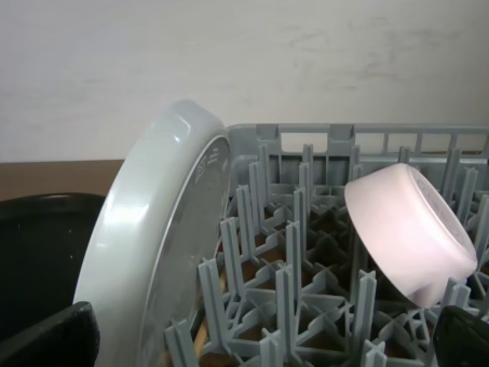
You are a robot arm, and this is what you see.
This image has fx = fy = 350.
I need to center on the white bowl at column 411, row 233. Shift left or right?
right
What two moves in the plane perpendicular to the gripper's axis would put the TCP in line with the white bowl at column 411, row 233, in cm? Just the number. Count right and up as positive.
(10.4, -5.6)
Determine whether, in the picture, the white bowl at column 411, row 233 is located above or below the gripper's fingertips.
above
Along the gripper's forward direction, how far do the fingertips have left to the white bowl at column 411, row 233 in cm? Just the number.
13.9
